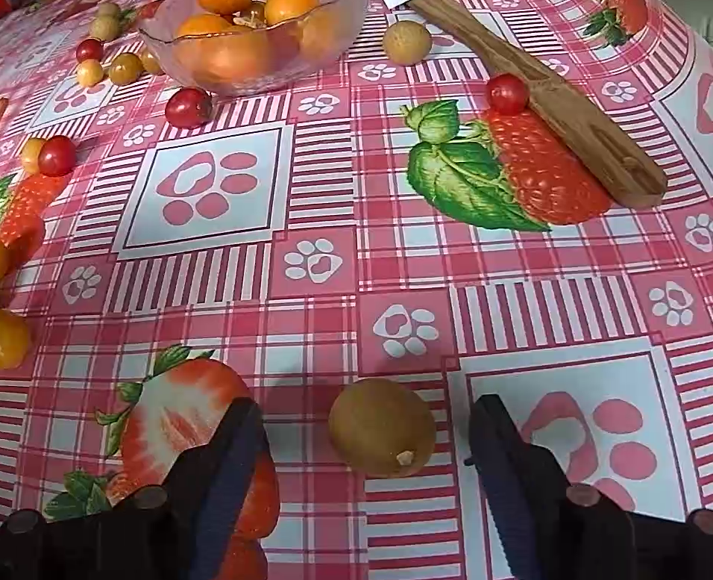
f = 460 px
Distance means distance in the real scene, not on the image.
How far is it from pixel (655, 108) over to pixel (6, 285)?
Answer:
About 32.3 centimetres.
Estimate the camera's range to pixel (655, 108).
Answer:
Somewhere near 17.9 centimetres.
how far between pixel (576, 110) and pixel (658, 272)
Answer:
It's about 8.4 centimetres.
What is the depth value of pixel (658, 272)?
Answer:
14.2 centimetres, roughly.
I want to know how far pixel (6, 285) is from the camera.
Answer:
Its depth is about 16.9 centimetres.
